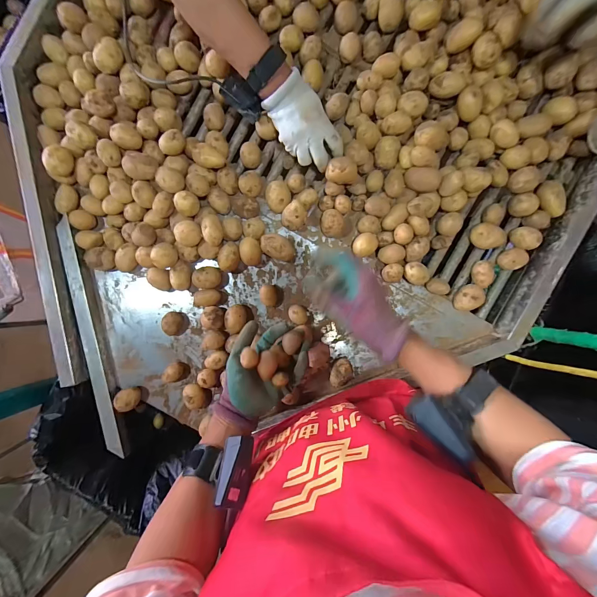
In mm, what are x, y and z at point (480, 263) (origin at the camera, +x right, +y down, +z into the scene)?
(323, -63, 514)

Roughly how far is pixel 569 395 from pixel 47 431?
3.695ft

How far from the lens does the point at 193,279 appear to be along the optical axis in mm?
510

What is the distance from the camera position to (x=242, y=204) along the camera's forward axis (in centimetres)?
50.1

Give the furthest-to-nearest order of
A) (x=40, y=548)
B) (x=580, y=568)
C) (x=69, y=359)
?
1. (x=40, y=548)
2. (x=69, y=359)
3. (x=580, y=568)

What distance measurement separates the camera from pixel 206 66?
0.483 m

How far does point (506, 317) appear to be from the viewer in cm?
51.0

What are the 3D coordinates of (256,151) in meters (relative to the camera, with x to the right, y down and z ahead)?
(-0.074, -0.262, 0.515)

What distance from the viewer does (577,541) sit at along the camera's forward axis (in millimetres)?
167

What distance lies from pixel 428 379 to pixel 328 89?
1.739 ft

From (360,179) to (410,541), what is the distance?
1.602ft

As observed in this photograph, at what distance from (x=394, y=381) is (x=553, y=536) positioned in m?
0.287

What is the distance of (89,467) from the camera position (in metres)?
0.668

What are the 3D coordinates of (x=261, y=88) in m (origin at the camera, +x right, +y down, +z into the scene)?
(-0.055, -0.313, 0.432)

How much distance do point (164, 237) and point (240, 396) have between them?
311 millimetres

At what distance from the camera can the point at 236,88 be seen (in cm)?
44.2

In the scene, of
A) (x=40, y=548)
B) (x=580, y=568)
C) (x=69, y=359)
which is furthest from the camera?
(x=40, y=548)

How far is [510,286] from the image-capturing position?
1.741 ft

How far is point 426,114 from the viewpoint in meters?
0.503

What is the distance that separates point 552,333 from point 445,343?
0.149m

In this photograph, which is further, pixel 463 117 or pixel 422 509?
pixel 463 117

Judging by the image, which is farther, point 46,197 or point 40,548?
point 40,548

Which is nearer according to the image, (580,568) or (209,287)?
(580,568)
